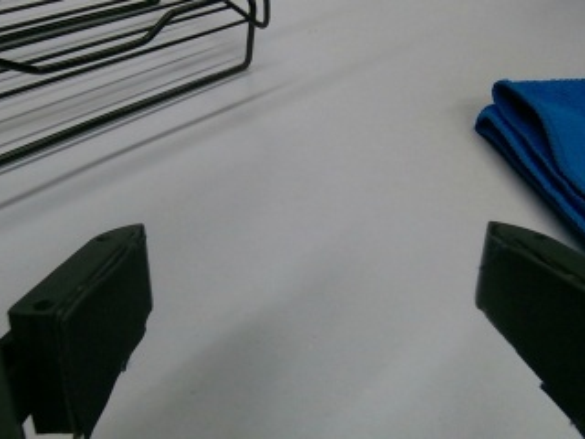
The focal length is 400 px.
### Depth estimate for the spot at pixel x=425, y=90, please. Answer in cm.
Approx. 26.7cm.

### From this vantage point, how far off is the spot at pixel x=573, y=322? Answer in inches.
Approx. 2.9in.

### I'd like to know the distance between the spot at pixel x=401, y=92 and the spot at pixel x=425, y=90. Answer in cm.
Approx. 1.8cm.

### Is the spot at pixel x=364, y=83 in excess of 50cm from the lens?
No.

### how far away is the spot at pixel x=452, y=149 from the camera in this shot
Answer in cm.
Approx. 23.2cm.

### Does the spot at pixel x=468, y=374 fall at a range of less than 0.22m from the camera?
Yes.

